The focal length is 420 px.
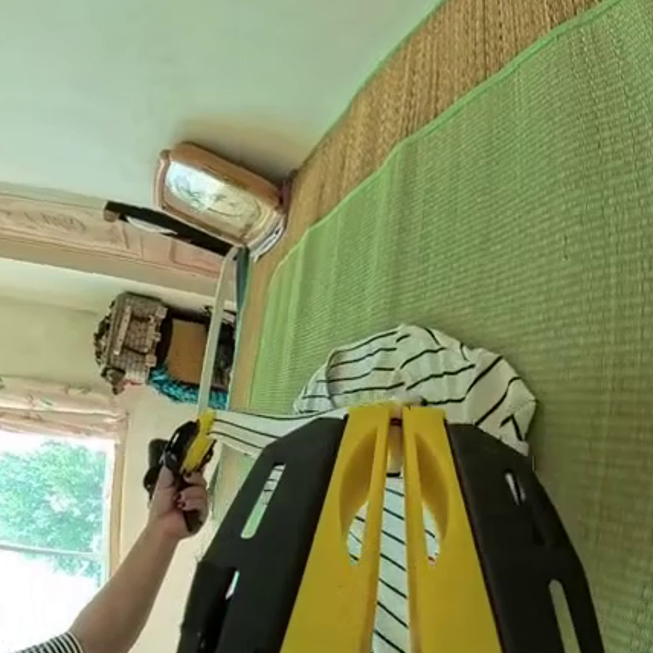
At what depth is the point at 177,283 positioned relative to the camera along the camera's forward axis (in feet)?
7.82

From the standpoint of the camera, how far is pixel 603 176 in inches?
9.81

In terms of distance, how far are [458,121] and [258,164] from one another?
0.74m

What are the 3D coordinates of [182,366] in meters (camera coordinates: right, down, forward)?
(-0.928, 0.234, 2.674)

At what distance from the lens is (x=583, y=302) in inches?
9.60

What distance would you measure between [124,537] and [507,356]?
137.32 inches

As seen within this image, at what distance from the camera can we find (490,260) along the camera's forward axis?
1.127 ft

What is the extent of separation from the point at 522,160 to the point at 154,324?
8.195 feet

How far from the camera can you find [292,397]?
0.74 metres

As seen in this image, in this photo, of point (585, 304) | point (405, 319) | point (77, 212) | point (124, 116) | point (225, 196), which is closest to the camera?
point (585, 304)

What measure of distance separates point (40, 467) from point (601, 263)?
144.98 inches

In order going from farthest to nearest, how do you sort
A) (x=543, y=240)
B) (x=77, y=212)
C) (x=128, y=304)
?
1. (x=128, y=304)
2. (x=77, y=212)
3. (x=543, y=240)

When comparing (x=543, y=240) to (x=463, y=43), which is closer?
(x=543, y=240)

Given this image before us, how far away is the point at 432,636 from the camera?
0.173 feet

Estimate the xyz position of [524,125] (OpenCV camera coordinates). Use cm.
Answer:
(16.8, -18.8, 34.2)

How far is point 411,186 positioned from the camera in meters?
0.51

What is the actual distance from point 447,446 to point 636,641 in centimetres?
18.7

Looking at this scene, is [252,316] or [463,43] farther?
[252,316]

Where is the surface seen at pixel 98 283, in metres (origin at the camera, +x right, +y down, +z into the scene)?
(-1.370, -0.303, 2.421)

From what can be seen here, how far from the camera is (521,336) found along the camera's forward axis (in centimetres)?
28.9

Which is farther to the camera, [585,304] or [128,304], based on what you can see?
[128,304]

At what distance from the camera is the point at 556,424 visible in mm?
239

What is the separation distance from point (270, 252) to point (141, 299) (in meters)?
1.62
